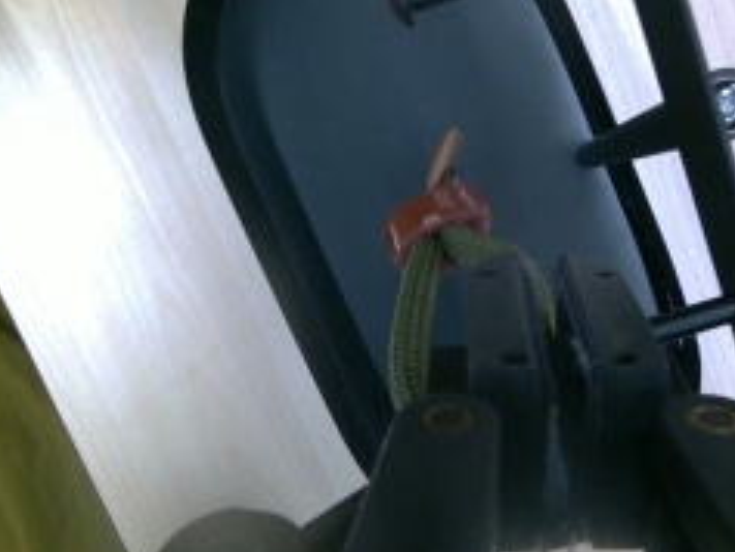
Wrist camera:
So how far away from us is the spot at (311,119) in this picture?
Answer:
30 cm.
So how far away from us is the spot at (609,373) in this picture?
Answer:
7 cm.
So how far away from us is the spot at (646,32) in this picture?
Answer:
11 cm.
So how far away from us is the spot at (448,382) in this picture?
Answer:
9 cm.
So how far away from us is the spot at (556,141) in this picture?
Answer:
28 cm.
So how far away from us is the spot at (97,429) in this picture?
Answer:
34 cm.
